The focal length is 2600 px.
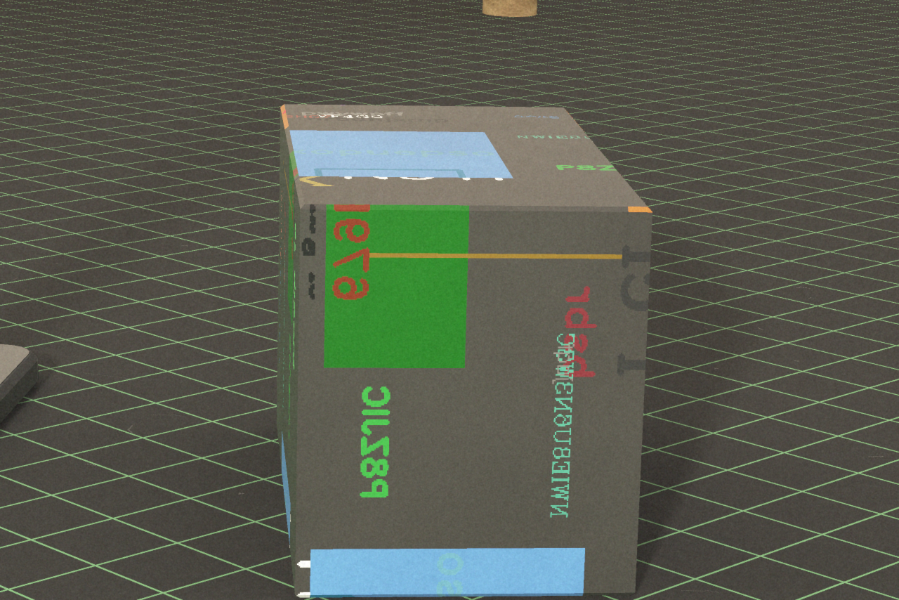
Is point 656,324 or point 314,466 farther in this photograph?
point 656,324

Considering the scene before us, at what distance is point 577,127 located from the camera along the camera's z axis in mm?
551

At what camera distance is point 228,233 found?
2.596 ft

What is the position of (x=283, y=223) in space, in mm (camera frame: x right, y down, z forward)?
(-35, -16, 549)

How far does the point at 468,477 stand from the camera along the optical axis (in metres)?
0.477

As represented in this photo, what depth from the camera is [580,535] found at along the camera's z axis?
18.95 inches

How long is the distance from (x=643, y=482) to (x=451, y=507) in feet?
0.288

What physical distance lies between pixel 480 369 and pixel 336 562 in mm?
45

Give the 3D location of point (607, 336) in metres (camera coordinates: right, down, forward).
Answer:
(0.029, 0.007, 0.473)

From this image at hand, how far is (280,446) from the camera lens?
561mm

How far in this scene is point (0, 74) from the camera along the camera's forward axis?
3.578 feet

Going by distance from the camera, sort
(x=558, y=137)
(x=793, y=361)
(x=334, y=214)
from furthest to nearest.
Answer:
1. (x=793, y=361)
2. (x=558, y=137)
3. (x=334, y=214)

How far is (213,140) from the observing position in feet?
3.110

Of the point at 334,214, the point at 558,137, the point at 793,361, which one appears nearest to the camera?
the point at 334,214

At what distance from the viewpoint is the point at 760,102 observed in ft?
3.510

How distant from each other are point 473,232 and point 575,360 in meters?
0.031

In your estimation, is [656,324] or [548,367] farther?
[656,324]

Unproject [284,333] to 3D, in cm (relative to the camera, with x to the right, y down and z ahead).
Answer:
(-3.4, 0.7, 53.8)

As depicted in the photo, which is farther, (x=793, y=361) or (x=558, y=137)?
(x=793, y=361)

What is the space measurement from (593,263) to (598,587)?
0.203ft

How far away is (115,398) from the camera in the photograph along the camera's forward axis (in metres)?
0.609

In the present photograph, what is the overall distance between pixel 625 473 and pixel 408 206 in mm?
65

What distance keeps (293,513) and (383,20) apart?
0.826 meters
